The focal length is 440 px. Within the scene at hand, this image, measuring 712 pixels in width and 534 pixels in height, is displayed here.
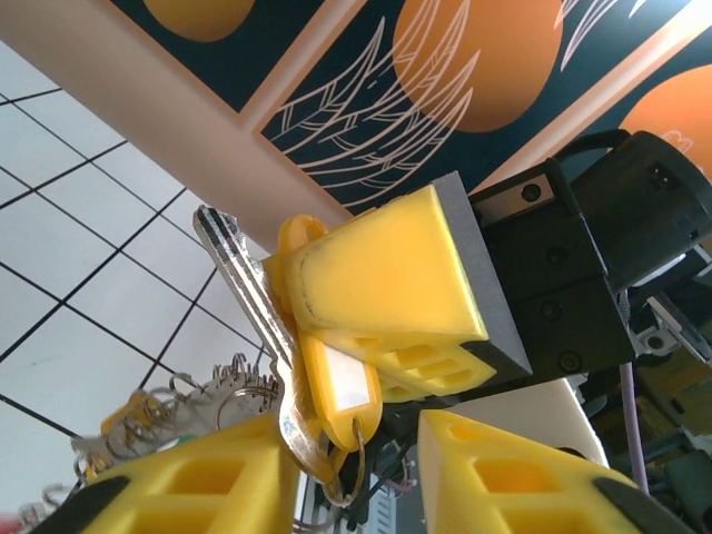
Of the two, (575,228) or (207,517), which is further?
(575,228)

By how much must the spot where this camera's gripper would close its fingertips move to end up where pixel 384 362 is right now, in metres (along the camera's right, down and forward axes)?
(0.005, -0.014, 0.001)

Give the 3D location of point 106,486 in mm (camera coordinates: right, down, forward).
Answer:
(-35, 31, 62)

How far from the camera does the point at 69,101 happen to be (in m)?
0.58

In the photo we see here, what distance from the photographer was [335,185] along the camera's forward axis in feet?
2.37

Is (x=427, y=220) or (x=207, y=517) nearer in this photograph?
(x=207, y=517)

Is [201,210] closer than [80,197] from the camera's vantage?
Yes

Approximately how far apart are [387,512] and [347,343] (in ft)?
1.71

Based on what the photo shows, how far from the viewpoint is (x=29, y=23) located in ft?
2.04

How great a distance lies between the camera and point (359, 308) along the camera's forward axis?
0.08 metres

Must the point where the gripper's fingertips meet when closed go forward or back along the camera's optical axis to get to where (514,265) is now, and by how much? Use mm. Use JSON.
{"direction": "forward", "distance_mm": 42}

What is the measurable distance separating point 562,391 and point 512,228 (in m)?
0.06

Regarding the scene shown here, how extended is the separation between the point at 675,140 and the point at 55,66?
935 mm

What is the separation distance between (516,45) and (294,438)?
668 millimetres

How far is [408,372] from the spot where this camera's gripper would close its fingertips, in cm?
1.8

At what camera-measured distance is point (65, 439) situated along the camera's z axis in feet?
1.08

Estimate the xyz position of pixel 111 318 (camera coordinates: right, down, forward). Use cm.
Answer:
(-23.5, 4.8, 42.4)

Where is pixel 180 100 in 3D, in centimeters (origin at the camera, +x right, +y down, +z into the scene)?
(-26.3, -25.7, 66.5)

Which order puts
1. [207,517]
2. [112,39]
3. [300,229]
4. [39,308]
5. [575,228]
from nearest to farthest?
1. [207,517]
2. [300,229]
3. [575,228]
4. [39,308]
5. [112,39]

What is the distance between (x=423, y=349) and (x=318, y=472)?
32 mm

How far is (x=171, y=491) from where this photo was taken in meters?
0.06

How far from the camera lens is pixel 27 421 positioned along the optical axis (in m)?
0.32

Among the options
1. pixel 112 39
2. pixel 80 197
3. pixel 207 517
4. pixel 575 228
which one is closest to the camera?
pixel 207 517

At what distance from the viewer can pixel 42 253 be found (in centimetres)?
41.5

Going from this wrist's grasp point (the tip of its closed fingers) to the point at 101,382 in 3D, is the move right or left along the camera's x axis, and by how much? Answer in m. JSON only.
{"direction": "left", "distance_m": 0.220}

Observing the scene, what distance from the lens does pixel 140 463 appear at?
0.07 metres

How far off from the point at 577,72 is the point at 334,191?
0.40 meters
